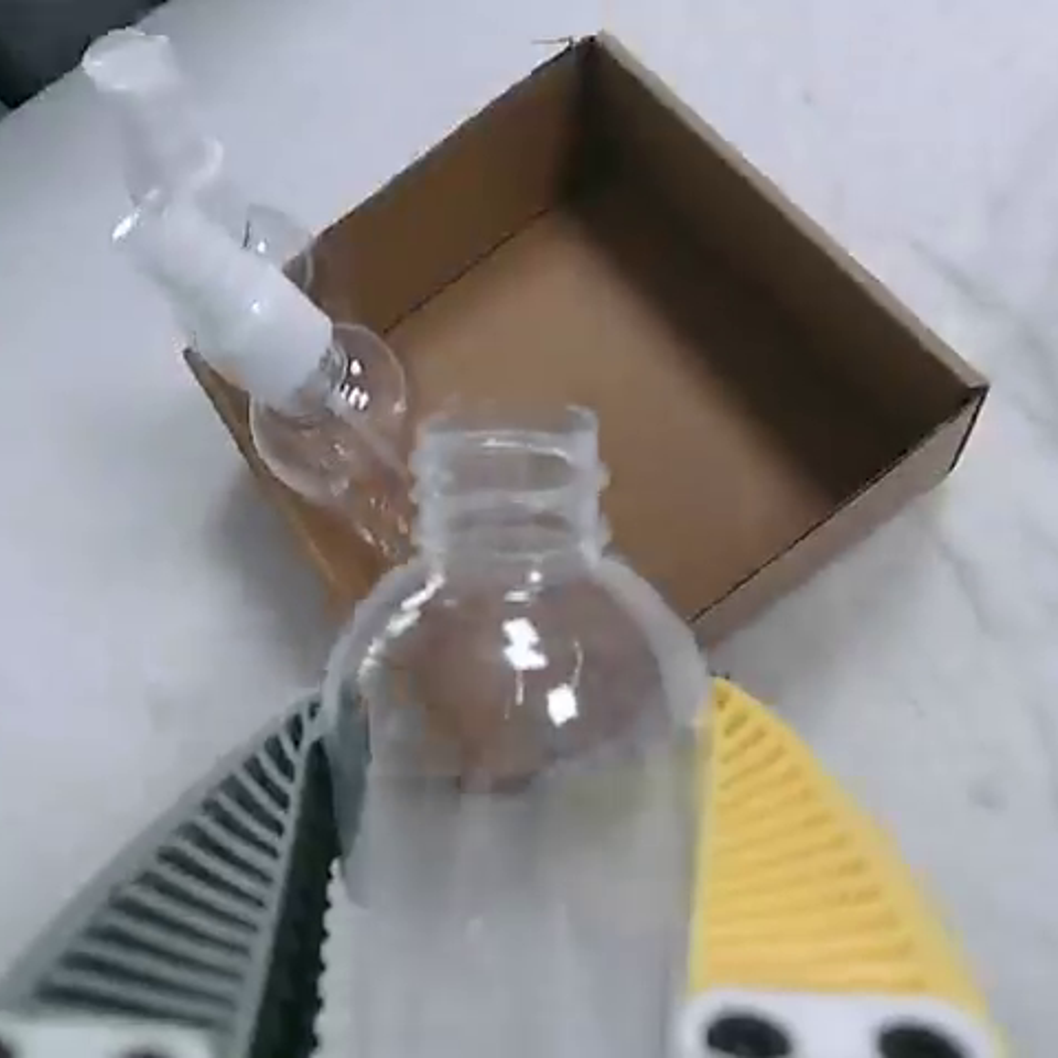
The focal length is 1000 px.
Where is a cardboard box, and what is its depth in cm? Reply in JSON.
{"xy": [635, 397], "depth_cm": 28.1}
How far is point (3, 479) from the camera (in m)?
0.321
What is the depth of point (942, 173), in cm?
27.9
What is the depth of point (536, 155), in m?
0.286
